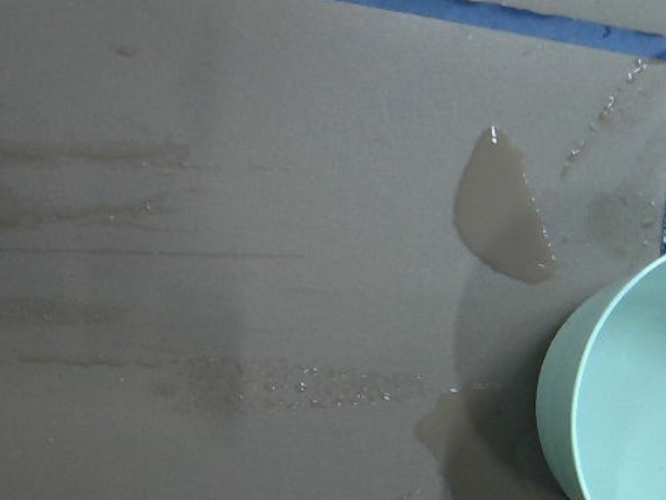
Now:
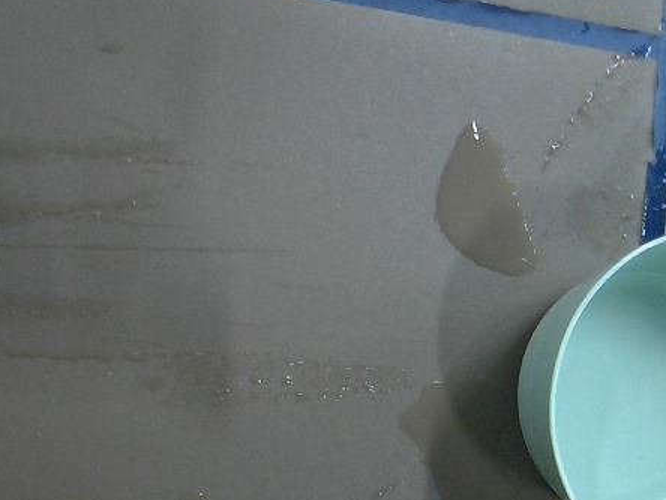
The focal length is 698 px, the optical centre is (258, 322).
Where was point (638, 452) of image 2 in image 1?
[657, 463]
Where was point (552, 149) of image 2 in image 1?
[572, 155]
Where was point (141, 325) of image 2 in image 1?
[154, 330]
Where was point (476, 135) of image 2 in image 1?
[494, 140]
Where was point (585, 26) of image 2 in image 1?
[607, 30]
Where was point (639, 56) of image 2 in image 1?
[662, 60]
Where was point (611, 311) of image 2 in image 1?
[632, 320]
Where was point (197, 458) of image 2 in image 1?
[209, 466]
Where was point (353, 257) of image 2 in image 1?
[369, 263]
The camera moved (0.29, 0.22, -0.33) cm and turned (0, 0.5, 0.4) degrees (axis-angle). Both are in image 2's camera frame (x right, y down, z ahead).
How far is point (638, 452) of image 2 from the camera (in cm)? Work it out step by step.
In image 1: (657, 463)
Lens distortion: small
Corrected for the turn = (657, 463) rotated by (0, -0.5, -0.4) degrees = (650, 460)
Shift in x = 650 − 638 = 12 px
Pixels from centre = 650 − 258 = 392 px
Depth = (focal length × move right − pixels from centre × move ahead) / shift = (698 × 0.29 − 392 × (-0.33)) / 12 = (202.42 − (-129.36)) / 12 = 331.78 / 12 = 27.6 cm
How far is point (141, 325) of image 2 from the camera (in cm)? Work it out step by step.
In image 1: (154, 330)
Lens distortion: small
Corrected for the turn = (154, 330) rotated by (0, -0.5, -0.4) degrees = (148, 331)
Shift in x = 148 − 141 = 7 px, too small to triangulate
Depth by eye ≈ 25.4 cm
